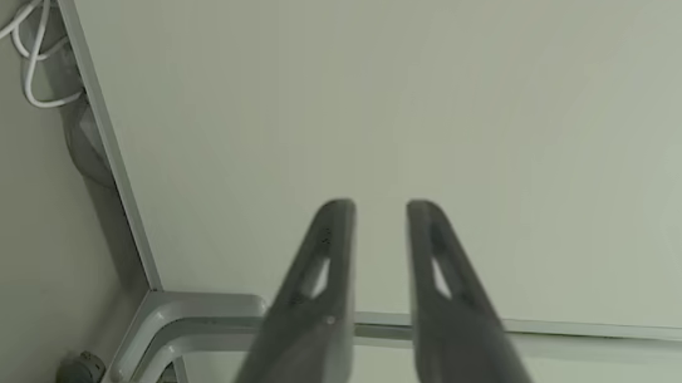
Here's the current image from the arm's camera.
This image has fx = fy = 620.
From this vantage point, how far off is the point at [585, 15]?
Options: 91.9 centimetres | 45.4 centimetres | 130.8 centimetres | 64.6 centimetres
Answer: 64.6 centimetres
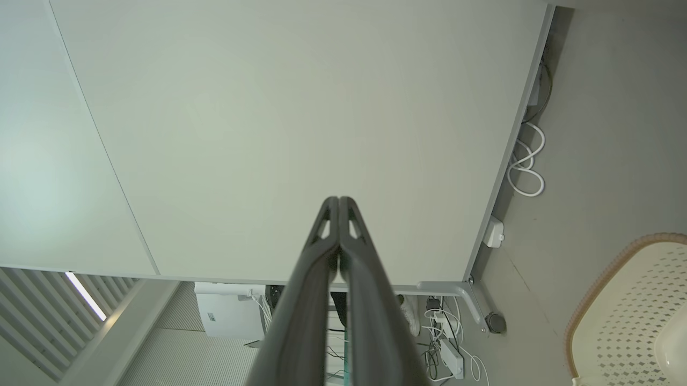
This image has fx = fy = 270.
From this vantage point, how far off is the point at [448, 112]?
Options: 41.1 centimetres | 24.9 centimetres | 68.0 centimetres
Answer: 68.0 centimetres
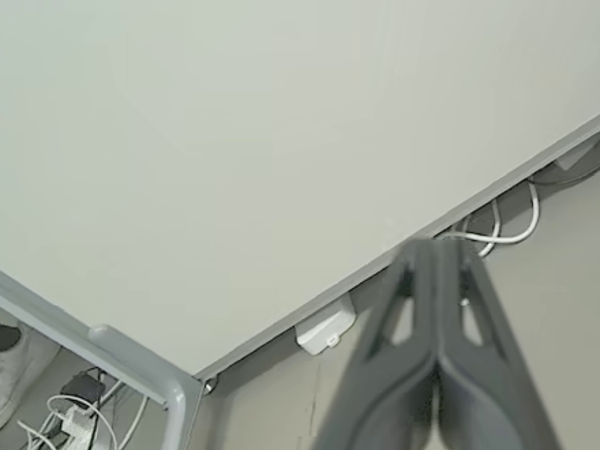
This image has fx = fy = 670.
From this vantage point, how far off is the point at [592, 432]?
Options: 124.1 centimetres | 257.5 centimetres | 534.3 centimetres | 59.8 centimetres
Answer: 59.8 centimetres
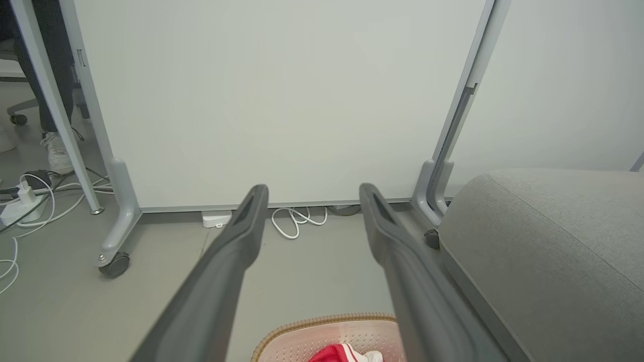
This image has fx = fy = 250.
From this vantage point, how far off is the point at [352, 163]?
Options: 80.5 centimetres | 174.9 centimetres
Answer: 80.5 centimetres
